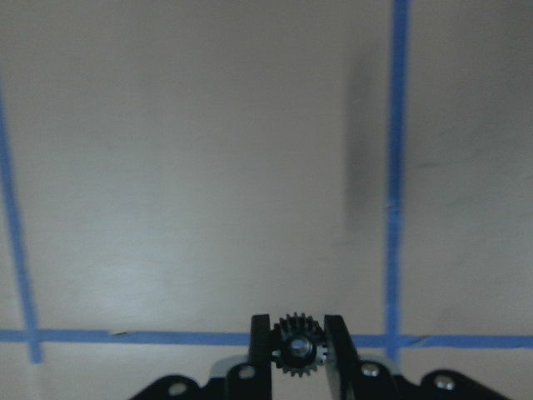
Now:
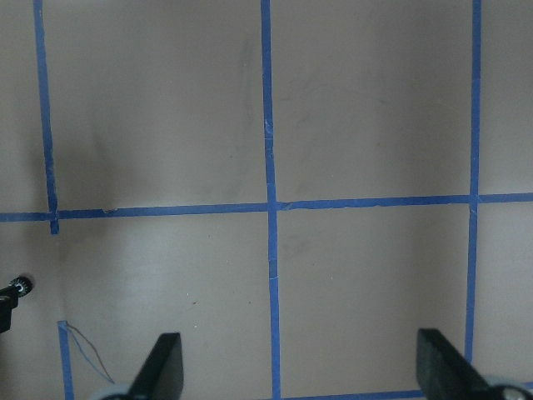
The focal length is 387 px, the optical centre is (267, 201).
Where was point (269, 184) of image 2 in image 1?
[391, 306]
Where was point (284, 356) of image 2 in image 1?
out of view
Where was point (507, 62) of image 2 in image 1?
out of view
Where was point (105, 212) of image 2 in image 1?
[118, 336]
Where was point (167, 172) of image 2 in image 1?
[220, 281]
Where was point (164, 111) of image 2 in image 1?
[218, 180]
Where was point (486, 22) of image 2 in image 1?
out of view
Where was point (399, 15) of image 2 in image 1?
out of view
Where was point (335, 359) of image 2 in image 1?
out of view
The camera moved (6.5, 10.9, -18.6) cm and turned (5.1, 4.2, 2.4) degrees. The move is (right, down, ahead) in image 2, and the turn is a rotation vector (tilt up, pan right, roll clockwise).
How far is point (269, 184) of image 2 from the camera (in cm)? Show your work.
In image 1: (391, 306)
Lens distortion: small
Without the rotation = (391, 306) rotated by (-5.1, -4.2, -2.4) degrees = (368, 337)
Parallax in y = 337 - 184 = 153 px
Pixels from centre = 337 - 201 = 136 px
Depth = (focal length · move down - pixels from centre · move ahead) / parallax = (387 · 10.9 - 136 · (-18.6)) / 153 = (4218.3 - (-2529.6)) / 153 = 6747.9 / 153 = 44.1 cm
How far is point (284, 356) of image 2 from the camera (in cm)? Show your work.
In image 1: out of view, so can't triangulate
Estimated depth ≈ 46.9 cm
